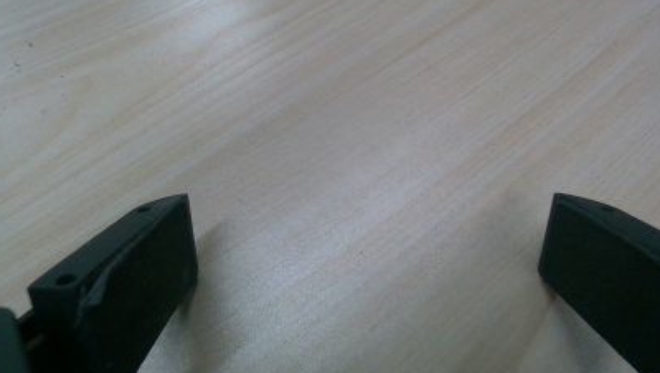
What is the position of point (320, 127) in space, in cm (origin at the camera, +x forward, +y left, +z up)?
(11.9, 0.3, 2.0)

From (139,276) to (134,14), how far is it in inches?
4.96

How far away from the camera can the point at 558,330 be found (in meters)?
0.091

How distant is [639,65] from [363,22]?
0.104 m

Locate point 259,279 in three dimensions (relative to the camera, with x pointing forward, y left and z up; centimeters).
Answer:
(9.7, 1.9, -2.5)

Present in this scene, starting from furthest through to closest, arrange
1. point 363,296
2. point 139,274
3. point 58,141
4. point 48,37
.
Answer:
point 48,37
point 58,141
point 363,296
point 139,274

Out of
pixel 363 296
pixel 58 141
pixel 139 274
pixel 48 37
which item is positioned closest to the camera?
pixel 139 274

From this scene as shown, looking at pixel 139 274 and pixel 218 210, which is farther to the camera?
pixel 218 210

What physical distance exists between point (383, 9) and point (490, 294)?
115 millimetres

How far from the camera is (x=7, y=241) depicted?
0.333 ft

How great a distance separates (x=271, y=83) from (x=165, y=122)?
1.52 inches

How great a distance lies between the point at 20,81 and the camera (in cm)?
12.8

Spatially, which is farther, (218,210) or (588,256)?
(218,210)

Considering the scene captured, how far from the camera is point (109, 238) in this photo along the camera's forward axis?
0.064 m

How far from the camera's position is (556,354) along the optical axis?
3.48 inches

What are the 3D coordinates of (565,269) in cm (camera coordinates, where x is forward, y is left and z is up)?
(7.9, -5.2, -1.8)

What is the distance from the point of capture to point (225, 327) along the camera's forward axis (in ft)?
0.300

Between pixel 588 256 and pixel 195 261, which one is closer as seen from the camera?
pixel 588 256

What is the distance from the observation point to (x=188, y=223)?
0.267 ft

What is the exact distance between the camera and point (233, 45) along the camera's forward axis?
136 millimetres

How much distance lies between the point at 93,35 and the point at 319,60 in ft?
0.296

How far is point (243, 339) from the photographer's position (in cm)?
9.0
